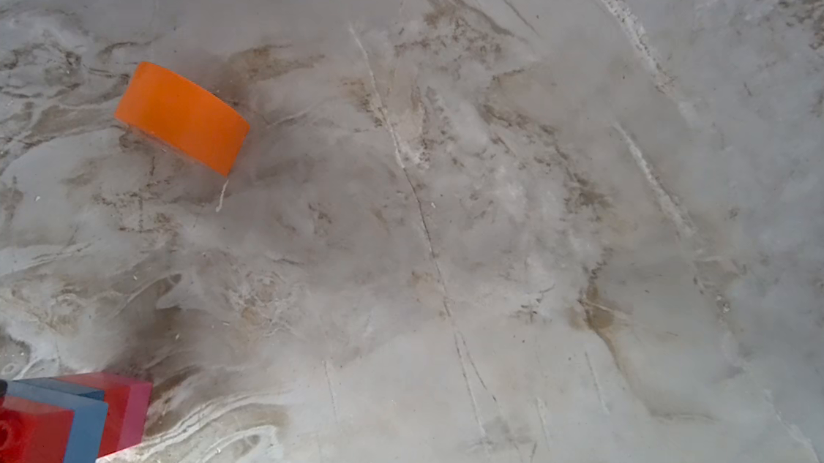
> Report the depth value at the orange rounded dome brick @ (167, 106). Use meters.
about 0.249 meters
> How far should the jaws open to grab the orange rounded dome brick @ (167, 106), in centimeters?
about 3.2 centimeters
